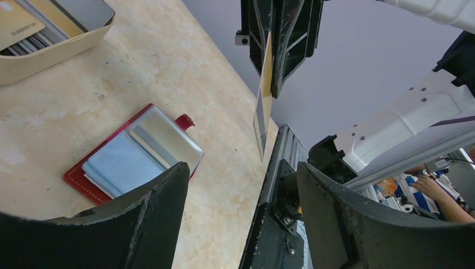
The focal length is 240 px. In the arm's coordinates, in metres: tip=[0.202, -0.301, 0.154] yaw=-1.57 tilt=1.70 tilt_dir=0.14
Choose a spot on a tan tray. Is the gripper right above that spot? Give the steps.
Tan tray: at (18, 66)
Going straight down, the gripper lands at: (122, 244)
Offset right in the image ≈ -0.145 m
Offset up in the image ≈ 0.076 m
Image right, in the arm's axes = (cos(yaw), sin(yaw)) = (cos(-1.57), sin(-1.57)) = (0.001, -1.000)
Image up, in the arm's axes = (-sin(yaw), cos(yaw)) = (1.000, 0.001)
Move = offset right × image right + offset up × image up = -0.145 × (0.001, -1.000) + 0.076 × (1.000, 0.001) = (0.076, 0.145) m
Goal = tip + move = (0.202, -0.301) + (0.076, 0.145) = (0.278, -0.156) m
Length of the move = √(0.076² + 0.145²) = 0.164 m
Lined up (within 0.02 m)? 0.164 ≥ 0.02, so no
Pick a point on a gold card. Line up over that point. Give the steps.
Gold card: at (20, 24)
Going straight down, the gripper lands at: (122, 244)
Offset right in the image ≈ -0.173 m
Offset up in the image ≈ 0.122 m
Image right, in the arm's axes = (cos(yaw), sin(yaw)) = (cos(-1.57), sin(-1.57)) = (0.001, -1.000)
Image up, in the arm's axes = (-sin(yaw), cos(yaw)) = (1.000, 0.001)
Move = offset right × image right + offset up × image up = -0.173 × (0.001, -1.000) + 0.122 × (1.000, 0.001) = (0.122, 0.173) m
Goal = tip + move = (0.202, -0.301) + (0.122, 0.173) = (0.324, -0.128) m
Length of the move = √(0.122² + 0.173²) = 0.212 m
Lined up to begin with (within 0.02 m)? 0.212 ≥ 0.02, so no
